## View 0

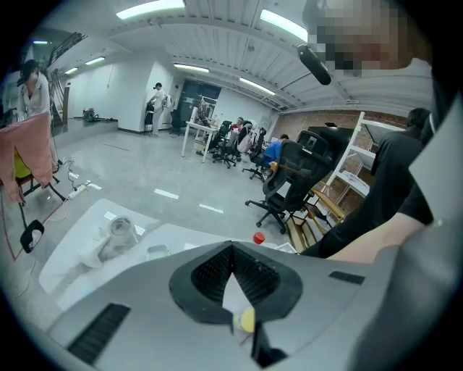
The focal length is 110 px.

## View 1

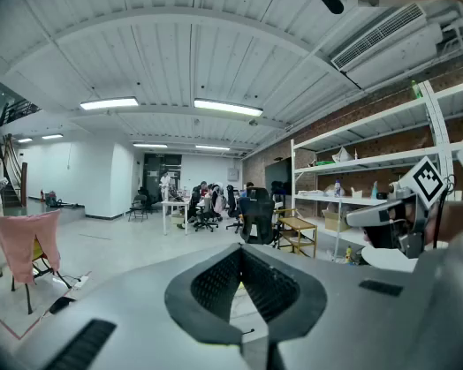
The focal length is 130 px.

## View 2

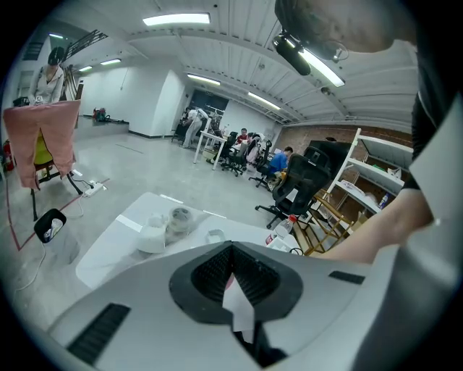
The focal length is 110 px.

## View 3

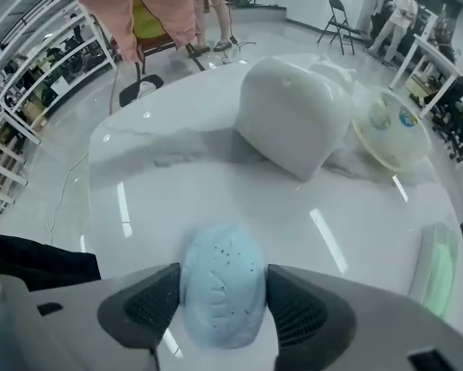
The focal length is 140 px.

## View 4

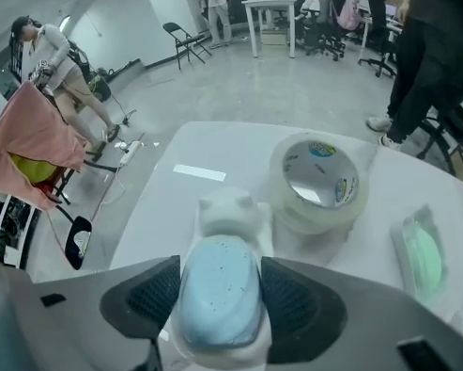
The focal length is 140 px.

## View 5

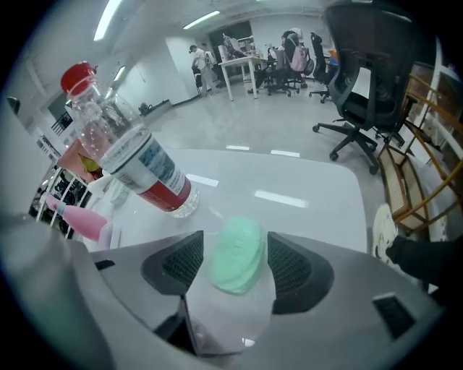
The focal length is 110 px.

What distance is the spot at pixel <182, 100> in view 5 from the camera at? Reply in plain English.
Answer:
Somewhere near 3.2 m.
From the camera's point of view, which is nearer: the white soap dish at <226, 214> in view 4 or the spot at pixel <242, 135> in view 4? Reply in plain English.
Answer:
The white soap dish at <226, 214> in view 4 is in front.
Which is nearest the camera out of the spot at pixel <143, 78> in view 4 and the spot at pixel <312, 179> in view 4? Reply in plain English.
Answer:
The spot at pixel <312, 179> in view 4 is nearer the lens.
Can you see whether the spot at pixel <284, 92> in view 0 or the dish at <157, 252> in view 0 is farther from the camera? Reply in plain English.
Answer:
The spot at pixel <284, 92> in view 0 is more distant.
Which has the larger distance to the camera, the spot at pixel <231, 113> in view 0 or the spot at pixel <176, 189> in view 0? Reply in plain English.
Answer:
Probably the spot at pixel <231, 113> in view 0.
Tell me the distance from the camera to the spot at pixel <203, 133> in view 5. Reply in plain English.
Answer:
The camera is 1.3 m from the spot at pixel <203, 133> in view 5.
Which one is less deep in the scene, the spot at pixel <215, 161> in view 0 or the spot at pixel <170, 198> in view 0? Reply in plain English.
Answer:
That's the spot at pixel <170, 198> in view 0.
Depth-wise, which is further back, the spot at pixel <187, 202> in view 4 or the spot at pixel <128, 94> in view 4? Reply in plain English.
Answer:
The spot at pixel <128, 94> in view 4, it's more distant.
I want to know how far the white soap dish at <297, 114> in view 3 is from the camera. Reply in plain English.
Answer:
It's roughly 0.1 m from the lens.
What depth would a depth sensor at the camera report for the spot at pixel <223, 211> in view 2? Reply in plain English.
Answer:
The camera is 1.4 m from the spot at pixel <223, 211> in view 2.
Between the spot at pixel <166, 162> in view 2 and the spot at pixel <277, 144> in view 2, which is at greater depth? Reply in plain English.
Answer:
I think the spot at pixel <277, 144> in view 2.
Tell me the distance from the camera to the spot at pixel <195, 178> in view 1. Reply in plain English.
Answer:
Looks like 5.5 m.
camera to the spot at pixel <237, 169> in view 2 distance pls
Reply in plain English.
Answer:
About 3.1 m.
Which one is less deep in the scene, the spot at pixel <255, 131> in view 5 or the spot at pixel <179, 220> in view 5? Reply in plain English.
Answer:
The spot at pixel <179, 220> in view 5 is closer to the camera.
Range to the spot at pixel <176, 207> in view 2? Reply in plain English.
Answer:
0.5 m or so.
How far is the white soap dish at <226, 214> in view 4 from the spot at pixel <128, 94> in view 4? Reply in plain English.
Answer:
Looks like 3.1 m.
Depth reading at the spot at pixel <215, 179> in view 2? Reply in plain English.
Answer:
About 2.2 m from the camera.
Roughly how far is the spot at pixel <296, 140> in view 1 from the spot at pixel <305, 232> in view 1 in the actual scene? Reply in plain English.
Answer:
That's roughly 2.1 m.
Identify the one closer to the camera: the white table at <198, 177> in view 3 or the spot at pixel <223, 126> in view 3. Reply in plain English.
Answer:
The white table at <198, 177> in view 3, it seems.
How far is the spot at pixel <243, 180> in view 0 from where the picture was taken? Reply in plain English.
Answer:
It's roughly 2.3 m from the lens.
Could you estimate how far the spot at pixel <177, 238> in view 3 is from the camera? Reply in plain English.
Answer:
It's 0.1 m away.
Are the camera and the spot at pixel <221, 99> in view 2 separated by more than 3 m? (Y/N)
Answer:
Y
